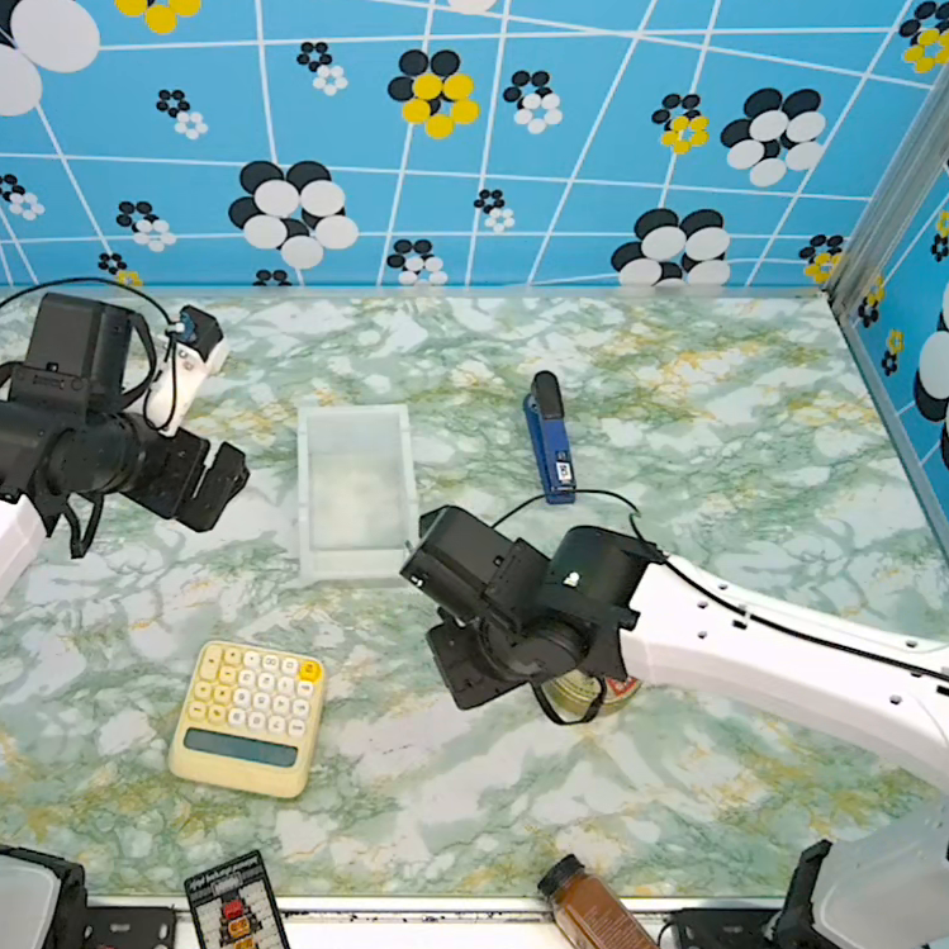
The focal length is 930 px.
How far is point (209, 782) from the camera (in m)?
0.838
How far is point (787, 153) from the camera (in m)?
1.102
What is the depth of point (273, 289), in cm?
126.8
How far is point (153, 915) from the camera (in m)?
0.769
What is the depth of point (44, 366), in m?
0.575
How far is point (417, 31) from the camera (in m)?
0.990
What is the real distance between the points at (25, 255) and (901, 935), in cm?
112.4
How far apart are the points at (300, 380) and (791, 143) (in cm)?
64.0
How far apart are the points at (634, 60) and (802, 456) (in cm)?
48.3
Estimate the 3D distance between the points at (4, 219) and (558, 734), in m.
0.884
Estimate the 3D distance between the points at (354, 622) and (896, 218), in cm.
81.7
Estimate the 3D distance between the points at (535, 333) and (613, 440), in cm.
18.0
